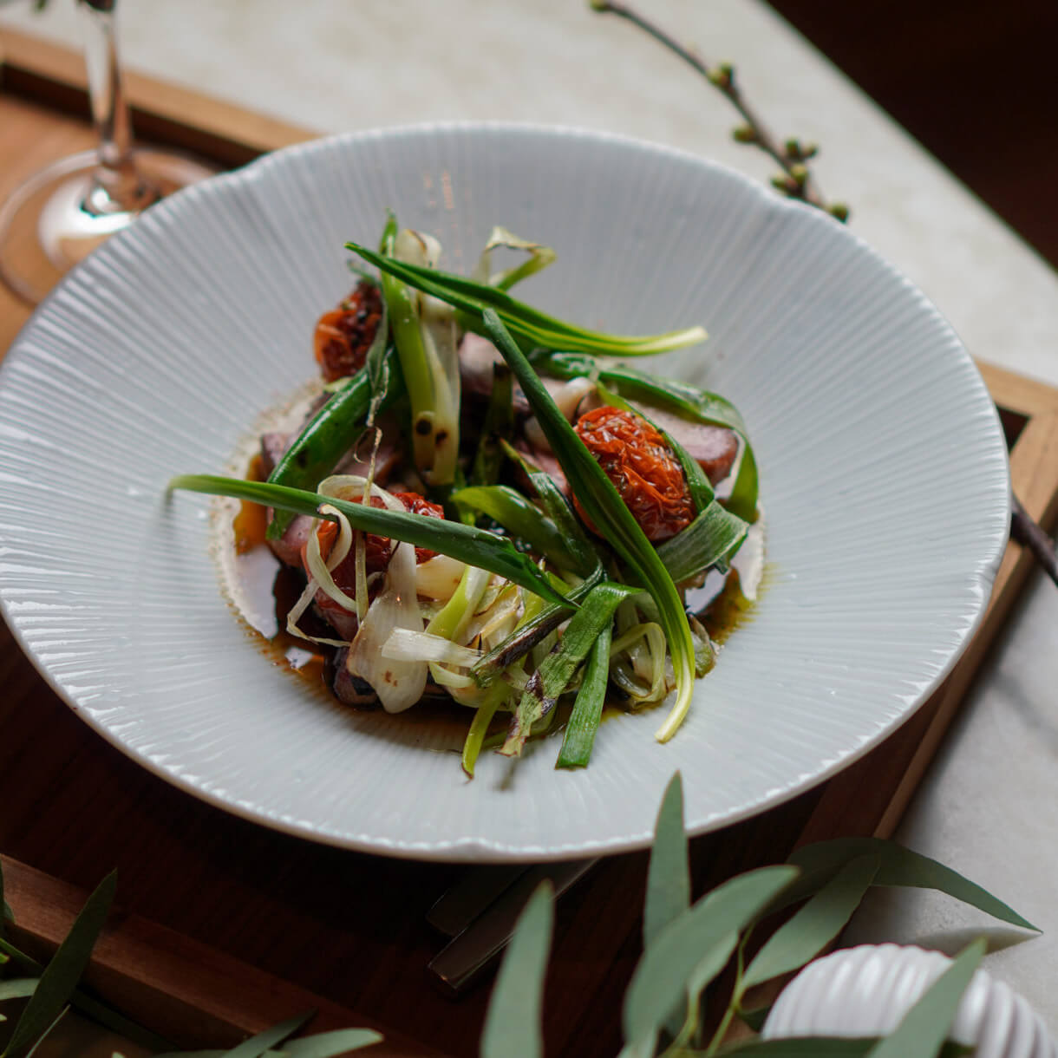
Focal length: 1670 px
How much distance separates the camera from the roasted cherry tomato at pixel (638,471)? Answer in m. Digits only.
0.44
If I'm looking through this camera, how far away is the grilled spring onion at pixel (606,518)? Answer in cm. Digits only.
43
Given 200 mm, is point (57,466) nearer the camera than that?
No.
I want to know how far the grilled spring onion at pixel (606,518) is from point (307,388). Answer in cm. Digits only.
12
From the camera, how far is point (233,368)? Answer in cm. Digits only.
49
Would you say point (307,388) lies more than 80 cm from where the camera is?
No.
